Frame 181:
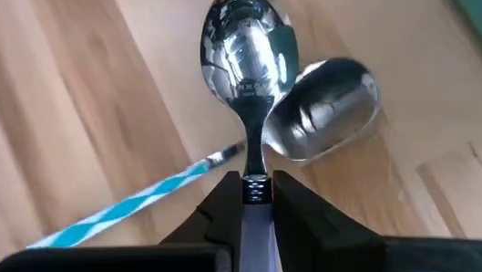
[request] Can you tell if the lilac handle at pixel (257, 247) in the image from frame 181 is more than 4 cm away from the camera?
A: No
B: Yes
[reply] B
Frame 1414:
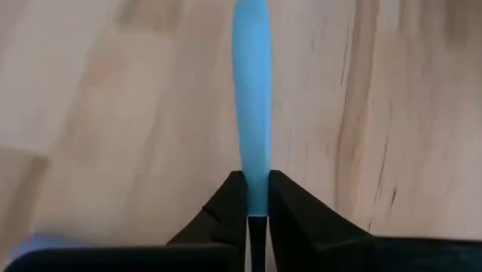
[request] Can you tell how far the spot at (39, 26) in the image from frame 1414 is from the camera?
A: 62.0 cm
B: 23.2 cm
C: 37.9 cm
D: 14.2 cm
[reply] D
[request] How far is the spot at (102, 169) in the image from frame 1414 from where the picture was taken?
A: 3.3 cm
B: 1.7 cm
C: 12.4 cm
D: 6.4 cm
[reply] C
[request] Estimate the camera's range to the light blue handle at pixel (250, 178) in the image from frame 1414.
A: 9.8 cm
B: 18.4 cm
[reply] A
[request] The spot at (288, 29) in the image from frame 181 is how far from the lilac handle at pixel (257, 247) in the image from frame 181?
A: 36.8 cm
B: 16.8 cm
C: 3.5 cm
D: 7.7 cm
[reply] D
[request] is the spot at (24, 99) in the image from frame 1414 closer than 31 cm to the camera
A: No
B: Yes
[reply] B
